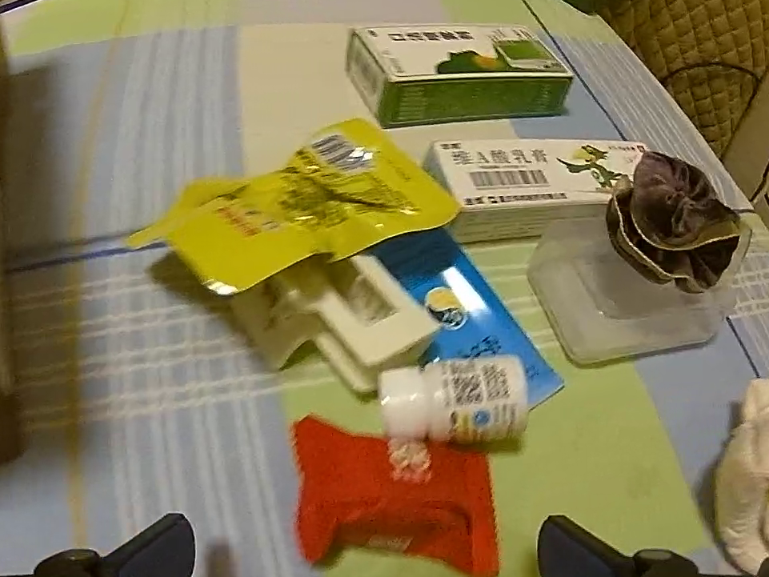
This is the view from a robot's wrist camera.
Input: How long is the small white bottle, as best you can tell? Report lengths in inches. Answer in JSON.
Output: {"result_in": 1.8}
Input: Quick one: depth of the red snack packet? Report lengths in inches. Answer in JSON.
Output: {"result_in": 6.8}
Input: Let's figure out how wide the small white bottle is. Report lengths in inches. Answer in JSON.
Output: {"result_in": 1.1}
